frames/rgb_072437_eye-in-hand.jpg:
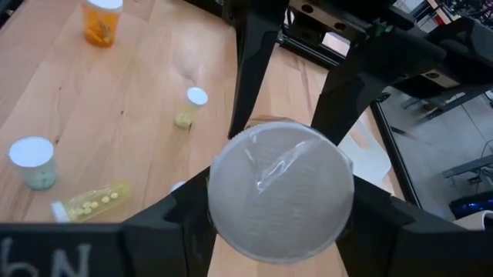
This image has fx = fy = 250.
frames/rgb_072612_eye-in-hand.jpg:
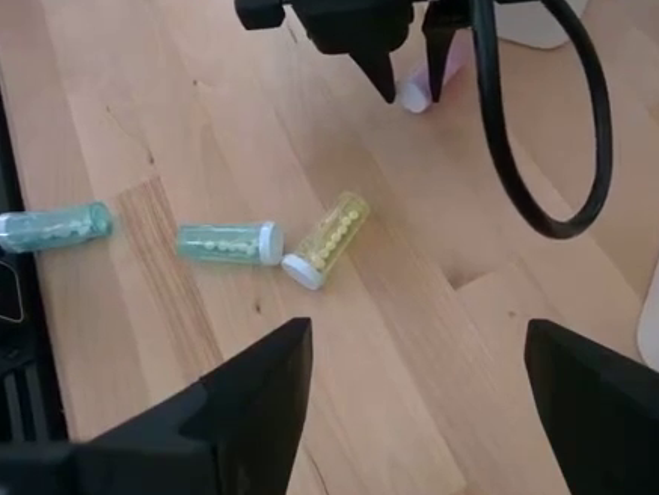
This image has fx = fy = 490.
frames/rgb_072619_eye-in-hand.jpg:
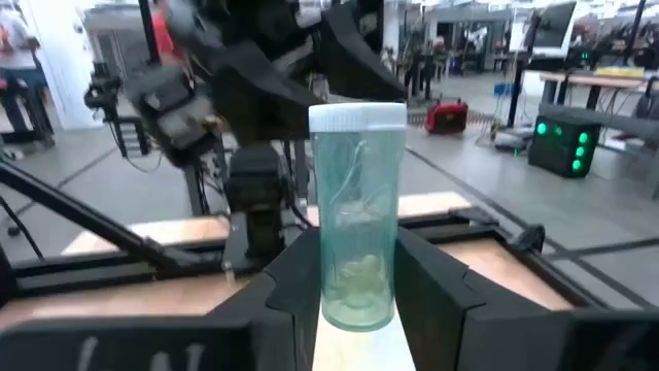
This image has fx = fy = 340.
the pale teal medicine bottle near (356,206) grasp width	2.1 centimetres.
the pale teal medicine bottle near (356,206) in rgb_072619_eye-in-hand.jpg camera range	8.8 centimetres.
